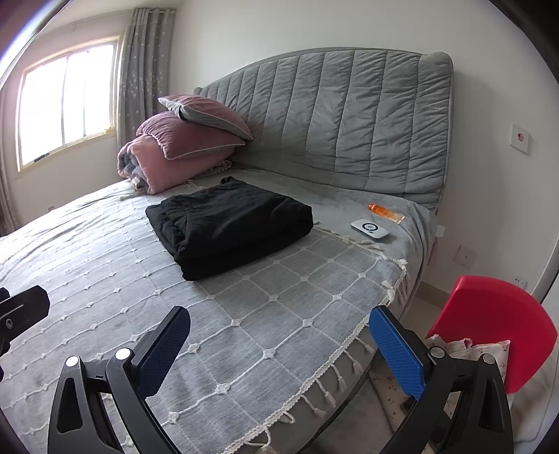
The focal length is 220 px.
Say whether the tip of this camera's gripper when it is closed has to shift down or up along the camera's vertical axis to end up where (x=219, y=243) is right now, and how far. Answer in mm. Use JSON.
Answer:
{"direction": "up", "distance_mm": 38}

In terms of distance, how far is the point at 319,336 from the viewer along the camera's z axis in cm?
26.7

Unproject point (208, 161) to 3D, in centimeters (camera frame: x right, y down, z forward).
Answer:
(-35.5, -41.0, 97.2)

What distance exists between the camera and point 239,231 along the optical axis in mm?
376

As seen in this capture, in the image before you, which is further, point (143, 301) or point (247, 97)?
point (247, 97)

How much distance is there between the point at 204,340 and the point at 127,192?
3.534ft

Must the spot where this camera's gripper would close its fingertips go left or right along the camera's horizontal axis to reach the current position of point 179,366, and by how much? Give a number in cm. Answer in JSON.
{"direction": "left", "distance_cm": 12.8}

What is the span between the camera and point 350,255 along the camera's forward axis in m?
0.43

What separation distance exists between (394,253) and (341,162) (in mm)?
445

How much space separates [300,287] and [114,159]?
2.57 meters

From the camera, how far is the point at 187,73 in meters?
1.47

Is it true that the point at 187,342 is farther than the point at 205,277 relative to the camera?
No

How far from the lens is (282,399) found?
0.20 metres

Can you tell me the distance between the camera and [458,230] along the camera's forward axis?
0.64 meters

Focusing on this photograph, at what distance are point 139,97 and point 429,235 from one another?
2.71 metres

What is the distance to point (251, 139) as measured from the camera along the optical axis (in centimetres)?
101.5

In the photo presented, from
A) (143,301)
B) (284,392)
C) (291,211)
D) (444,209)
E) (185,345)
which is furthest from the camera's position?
(444,209)

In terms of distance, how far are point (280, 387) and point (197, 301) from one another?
0.19m

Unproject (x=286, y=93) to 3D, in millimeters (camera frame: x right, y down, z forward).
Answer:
(30, -686, 805)

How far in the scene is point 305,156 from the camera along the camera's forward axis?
826 millimetres

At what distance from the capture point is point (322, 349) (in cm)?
24.8

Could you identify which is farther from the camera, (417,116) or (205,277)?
(417,116)

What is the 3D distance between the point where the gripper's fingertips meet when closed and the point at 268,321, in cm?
17.9

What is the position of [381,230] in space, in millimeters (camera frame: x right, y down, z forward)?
(256, -36, 503)

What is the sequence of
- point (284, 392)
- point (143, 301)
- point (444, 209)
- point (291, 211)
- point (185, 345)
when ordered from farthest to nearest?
point (444, 209), point (291, 211), point (143, 301), point (185, 345), point (284, 392)

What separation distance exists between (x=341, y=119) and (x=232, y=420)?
2.819 ft

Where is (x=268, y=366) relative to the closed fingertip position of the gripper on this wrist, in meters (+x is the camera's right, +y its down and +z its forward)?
(-0.015, 0.110, 0.103)
